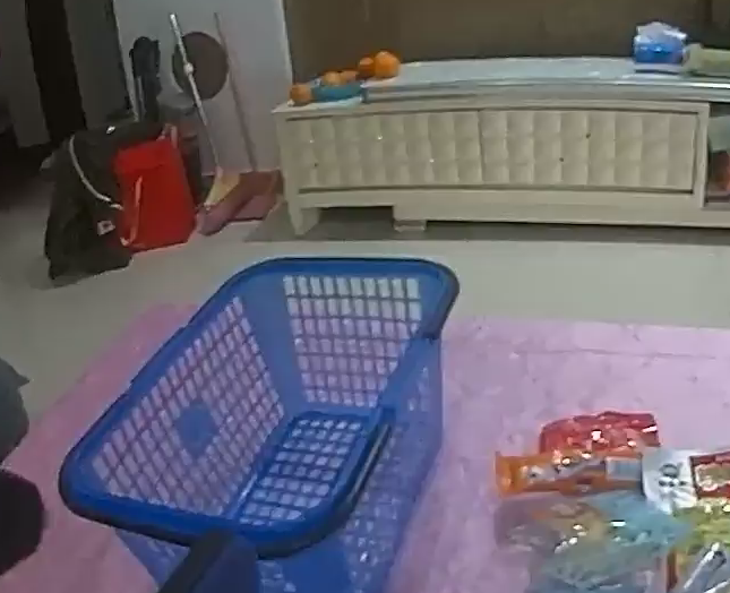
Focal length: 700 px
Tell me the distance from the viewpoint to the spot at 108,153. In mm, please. 1951 millimetres
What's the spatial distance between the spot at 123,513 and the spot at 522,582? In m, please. 0.229 metres
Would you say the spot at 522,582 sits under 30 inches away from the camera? yes
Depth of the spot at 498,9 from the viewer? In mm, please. 1837 millimetres
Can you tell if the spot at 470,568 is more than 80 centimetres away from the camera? no
